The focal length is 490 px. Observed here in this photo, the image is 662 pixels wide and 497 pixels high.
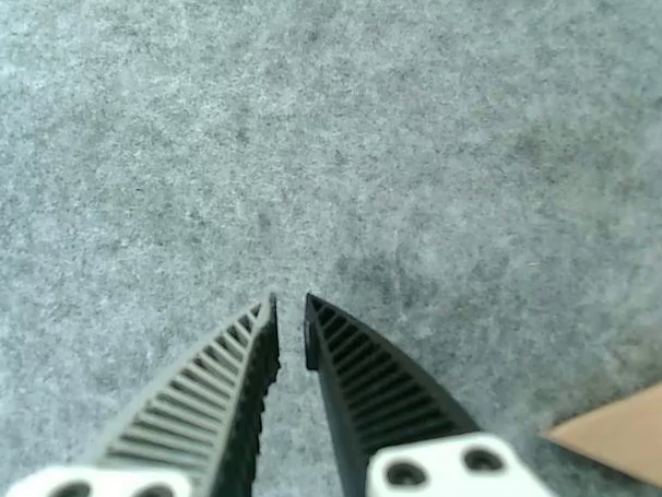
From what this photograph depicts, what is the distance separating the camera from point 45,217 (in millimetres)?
169

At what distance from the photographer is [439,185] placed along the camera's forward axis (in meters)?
0.16

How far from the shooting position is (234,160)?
16.7 cm

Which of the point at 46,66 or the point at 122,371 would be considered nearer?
the point at 122,371

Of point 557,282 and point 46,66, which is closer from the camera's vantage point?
point 557,282

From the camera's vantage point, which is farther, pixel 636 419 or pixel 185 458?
pixel 636 419

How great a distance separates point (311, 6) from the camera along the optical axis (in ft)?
0.58

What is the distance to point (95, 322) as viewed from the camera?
0.16 meters

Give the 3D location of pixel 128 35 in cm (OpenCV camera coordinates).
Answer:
(-7.4, -7.8, 18.0)

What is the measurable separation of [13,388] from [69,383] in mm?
20

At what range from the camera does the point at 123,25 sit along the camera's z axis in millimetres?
181

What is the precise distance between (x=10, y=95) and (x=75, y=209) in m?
0.05

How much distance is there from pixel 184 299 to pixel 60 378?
0.05 metres

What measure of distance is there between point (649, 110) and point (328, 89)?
10.6 cm

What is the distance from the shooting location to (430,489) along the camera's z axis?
0.229ft

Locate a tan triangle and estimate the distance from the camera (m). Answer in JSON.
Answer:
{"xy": [633, 430], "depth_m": 0.139}

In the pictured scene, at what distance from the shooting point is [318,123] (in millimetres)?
168

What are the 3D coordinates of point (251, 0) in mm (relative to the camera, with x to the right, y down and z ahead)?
(-29, -90, 180)
